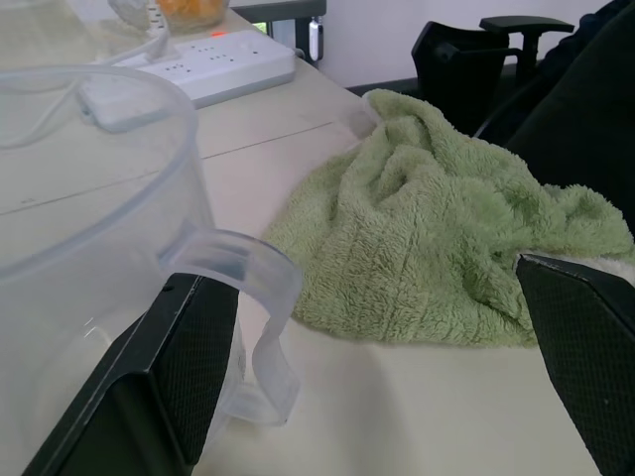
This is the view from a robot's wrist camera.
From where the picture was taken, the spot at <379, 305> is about 16 centimeters away.
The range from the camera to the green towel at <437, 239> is 18 centimeters.
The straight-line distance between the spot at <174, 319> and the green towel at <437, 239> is 14 centimeters.
